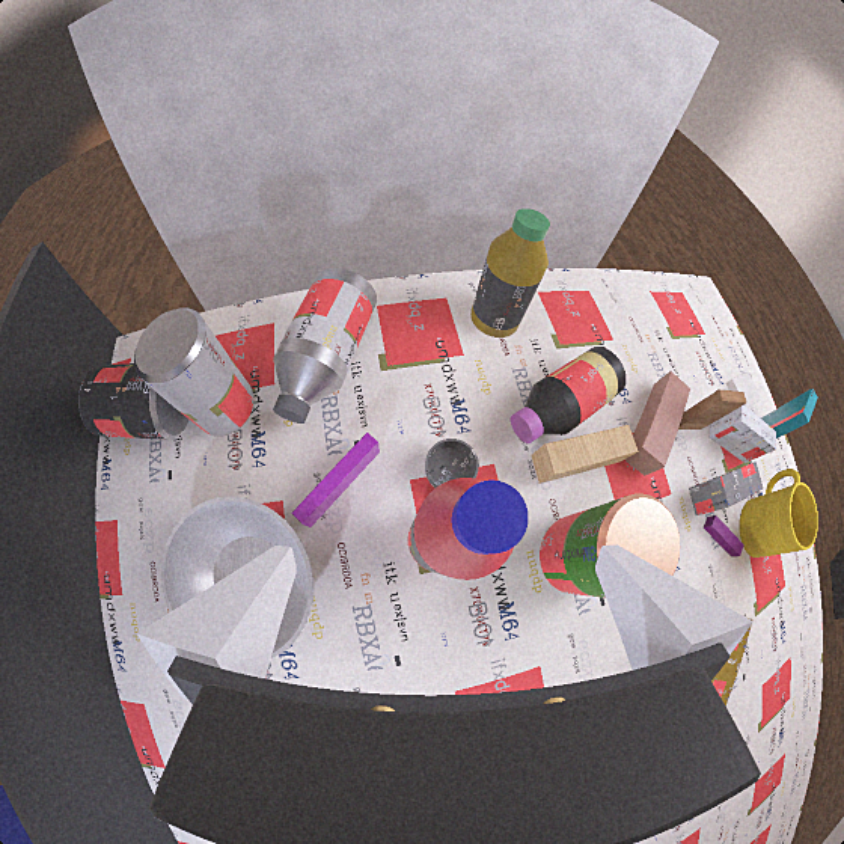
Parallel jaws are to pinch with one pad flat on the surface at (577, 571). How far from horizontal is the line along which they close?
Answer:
0 degrees
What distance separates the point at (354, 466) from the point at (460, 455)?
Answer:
9.7 cm
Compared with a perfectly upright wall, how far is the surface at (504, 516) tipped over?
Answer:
90 degrees
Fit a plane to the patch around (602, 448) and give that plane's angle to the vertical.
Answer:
90 degrees
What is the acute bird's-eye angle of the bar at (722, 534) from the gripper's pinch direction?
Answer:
40 degrees
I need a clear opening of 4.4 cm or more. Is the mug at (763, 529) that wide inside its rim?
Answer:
yep
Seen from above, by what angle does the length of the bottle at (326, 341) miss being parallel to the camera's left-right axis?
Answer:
75 degrees
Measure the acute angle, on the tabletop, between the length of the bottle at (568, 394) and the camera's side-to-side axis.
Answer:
33 degrees
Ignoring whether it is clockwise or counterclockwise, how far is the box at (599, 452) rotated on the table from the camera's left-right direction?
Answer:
12 degrees
